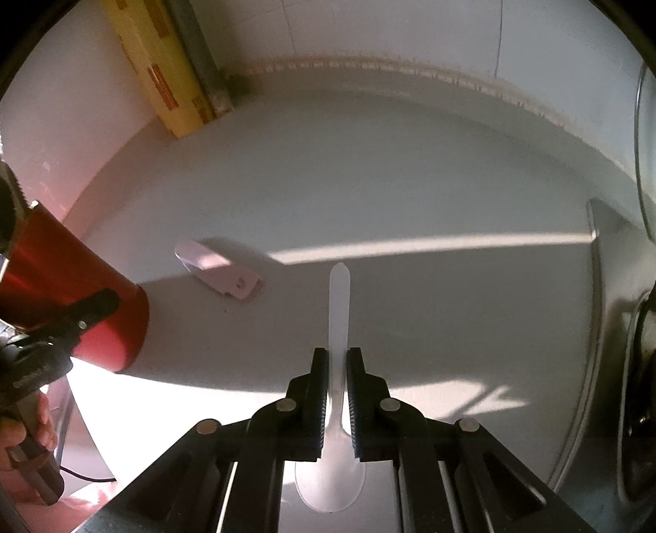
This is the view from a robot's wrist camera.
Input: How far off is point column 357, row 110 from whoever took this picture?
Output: The distance from the camera to point column 357, row 110 is 11.0 in.
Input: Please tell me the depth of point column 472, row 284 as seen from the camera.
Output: Measured from the camera, point column 472, row 284 is 6.4 in away.
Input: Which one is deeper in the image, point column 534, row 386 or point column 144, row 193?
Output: Comparing how far point column 144, row 193 and point column 534, row 386 are from the camera, the farther is point column 144, row 193.
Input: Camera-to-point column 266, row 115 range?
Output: In this image, the depth of point column 266, row 115 is roughly 11.8 in.
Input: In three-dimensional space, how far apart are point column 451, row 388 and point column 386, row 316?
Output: The Euclidean distance from point column 451, row 388 to point column 386, row 316 measures 2.5 in.
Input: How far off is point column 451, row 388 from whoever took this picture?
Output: Point column 451, row 388 is at a depth of 5.2 in.
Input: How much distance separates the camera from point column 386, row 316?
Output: Point column 386, row 316 lies at roughly 6.2 in from the camera.
